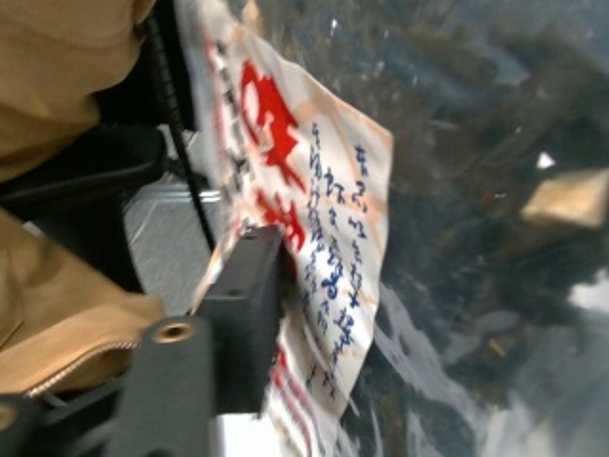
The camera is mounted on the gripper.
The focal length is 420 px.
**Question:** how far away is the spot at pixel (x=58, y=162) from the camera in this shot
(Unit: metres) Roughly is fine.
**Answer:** 0.37 m from the camera.

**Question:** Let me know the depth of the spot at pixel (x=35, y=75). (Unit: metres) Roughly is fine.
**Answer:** Its depth is about 0.28 m.

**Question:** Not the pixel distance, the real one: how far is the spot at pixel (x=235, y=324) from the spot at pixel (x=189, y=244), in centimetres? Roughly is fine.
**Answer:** Around 127 cm.

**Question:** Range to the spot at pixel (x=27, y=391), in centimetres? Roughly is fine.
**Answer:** Somewhere near 23 cm.

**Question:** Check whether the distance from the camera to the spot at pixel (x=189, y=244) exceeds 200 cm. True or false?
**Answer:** False.

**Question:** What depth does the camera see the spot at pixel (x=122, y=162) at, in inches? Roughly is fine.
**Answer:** About 14 in.

